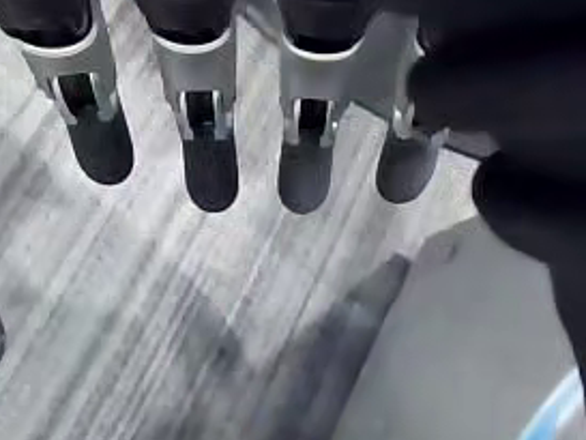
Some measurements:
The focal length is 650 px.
Give me the range from the camera to point (258, 331). Answer: ~20.3 inches.
Give me the range from the camera to point (346, 235). Answer: ~22.6 inches.
Give me the range from the camera to point (518, 155). Answer: ~2.6 inches.
Give me the range from the camera to point (297, 24). Answer: ~4.9 inches.
